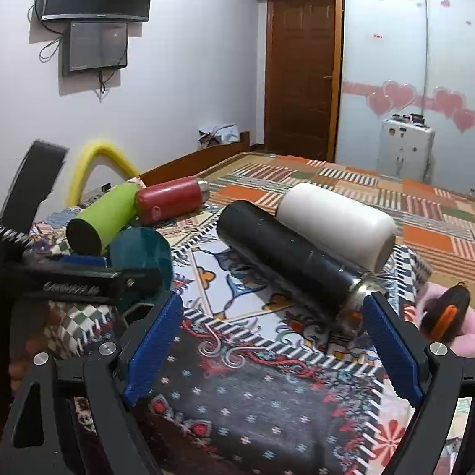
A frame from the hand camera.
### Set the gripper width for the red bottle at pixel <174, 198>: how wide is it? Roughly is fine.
6 centimeters

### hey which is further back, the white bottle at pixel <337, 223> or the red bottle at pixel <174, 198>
The red bottle

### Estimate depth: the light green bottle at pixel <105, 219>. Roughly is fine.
31 centimeters

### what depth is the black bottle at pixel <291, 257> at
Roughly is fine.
24 centimeters

